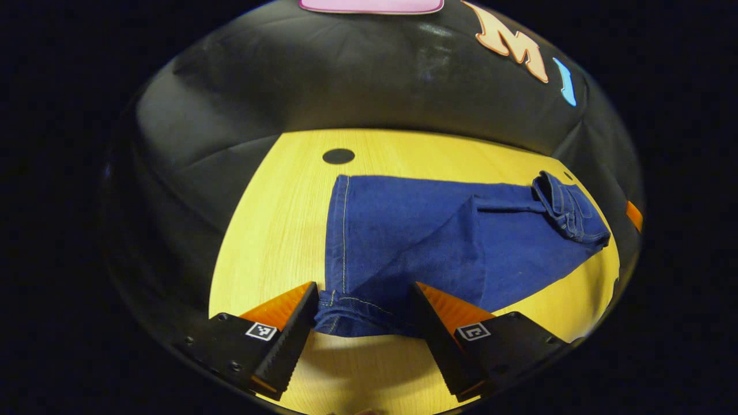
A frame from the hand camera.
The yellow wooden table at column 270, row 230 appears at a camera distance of 18.2 cm.
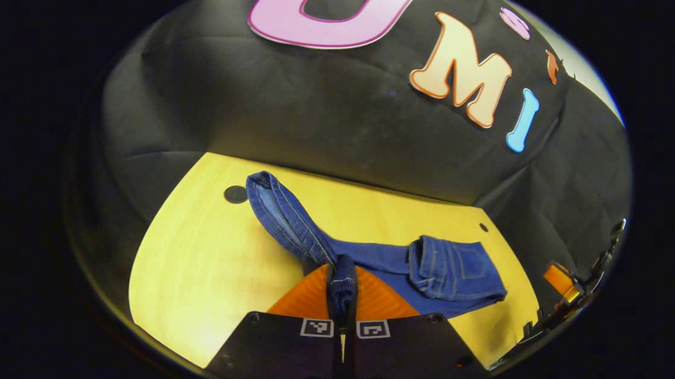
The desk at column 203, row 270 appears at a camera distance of 20.9 cm.
